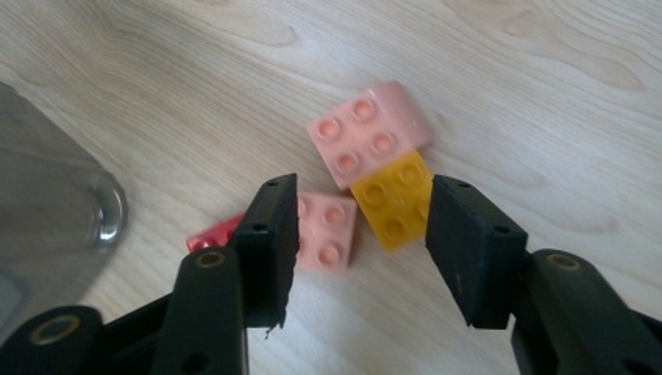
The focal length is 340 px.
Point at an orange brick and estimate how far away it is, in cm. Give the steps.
Location: (394, 197)
Edges: (382, 167), (420, 235)
Span in pixels = sqrt((420 - 382)^2 + (235 - 167)^2) = 78 px
Actual span ≈ 3.1 cm
Depth = focal length * actual span / span in pixels = 340 * 3.1 / 78 = 13.5 cm
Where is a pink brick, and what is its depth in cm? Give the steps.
Location: (328, 230)
Edges: (319, 271), (329, 195)
Span in pixels = sqrt((329 - 319)^2 + (271 - 195)^2) = 77 px
Actual span ≈ 3.1 cm
Depth = focal length * actual span / span in pixels = 340 * 3.1 / 77 = 13.7 cm
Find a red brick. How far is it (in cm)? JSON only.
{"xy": [211, 235], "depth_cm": 13.6}
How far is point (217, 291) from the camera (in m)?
0.060
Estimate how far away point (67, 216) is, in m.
0.175
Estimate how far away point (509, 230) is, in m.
0.071
